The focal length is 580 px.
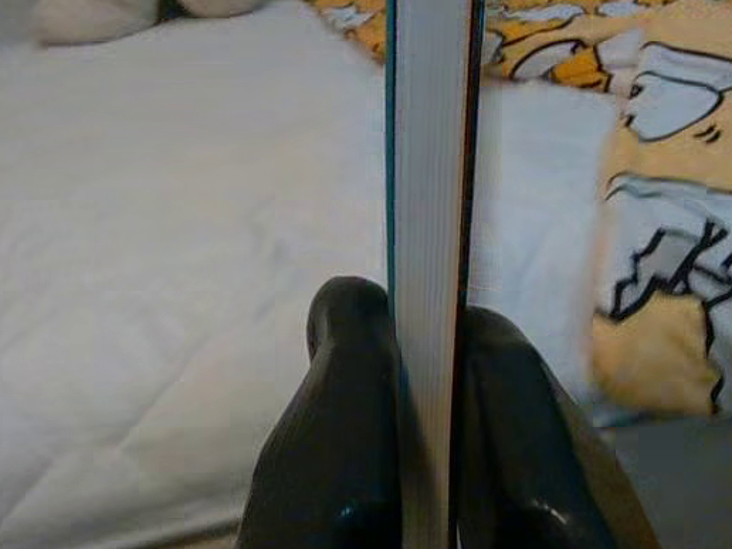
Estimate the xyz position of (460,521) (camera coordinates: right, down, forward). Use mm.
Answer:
(13, 34, 79)

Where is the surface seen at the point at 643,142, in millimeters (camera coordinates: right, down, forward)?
(233, -111, 479)

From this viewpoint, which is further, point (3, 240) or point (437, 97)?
point (3, 240)

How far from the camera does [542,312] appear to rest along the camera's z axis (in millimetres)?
387

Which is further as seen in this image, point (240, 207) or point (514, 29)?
point (514, 29)

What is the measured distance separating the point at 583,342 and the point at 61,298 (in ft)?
1.230

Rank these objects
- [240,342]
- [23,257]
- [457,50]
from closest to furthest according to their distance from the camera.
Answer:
1. [457,50]
2. [240,342]
3. [23,257]

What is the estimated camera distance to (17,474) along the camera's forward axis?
0.343 meters

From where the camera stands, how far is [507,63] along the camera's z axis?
681 mm

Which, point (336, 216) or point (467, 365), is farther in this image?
point (336, 216)

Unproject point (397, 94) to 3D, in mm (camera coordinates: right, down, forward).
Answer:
(4, -23, 72)

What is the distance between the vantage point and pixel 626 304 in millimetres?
366

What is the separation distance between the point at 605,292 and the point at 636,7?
67.7 centimetres

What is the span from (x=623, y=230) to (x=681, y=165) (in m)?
0.099

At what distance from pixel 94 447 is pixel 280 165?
0.321 m

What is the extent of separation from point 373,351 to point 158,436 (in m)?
0.313

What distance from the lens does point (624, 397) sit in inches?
14.23

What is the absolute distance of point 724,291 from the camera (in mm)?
361

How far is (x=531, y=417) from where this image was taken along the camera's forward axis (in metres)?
0.067

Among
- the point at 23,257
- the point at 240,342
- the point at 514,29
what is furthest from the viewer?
the point at 514,29

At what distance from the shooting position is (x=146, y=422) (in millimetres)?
355

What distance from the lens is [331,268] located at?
16.86 inches

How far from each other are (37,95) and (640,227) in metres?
0.854
